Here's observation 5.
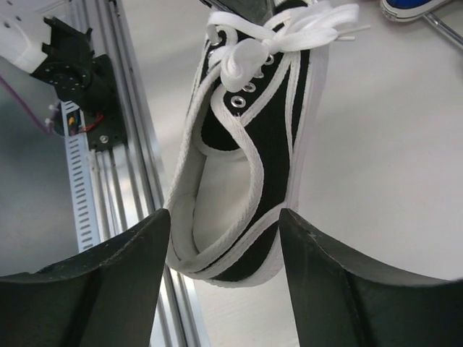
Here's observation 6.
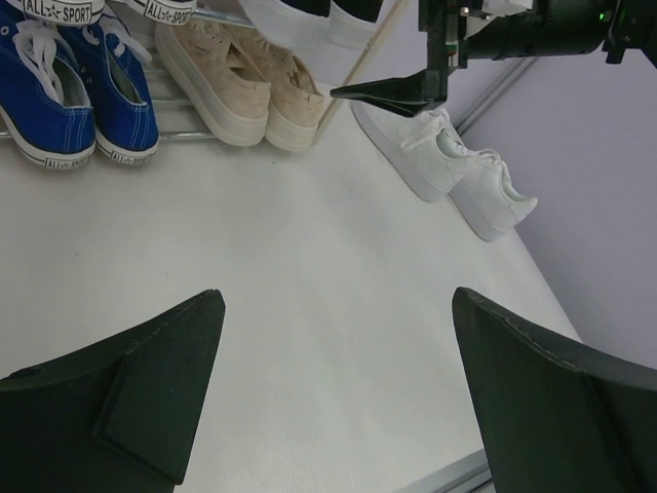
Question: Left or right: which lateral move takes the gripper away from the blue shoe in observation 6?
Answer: Right

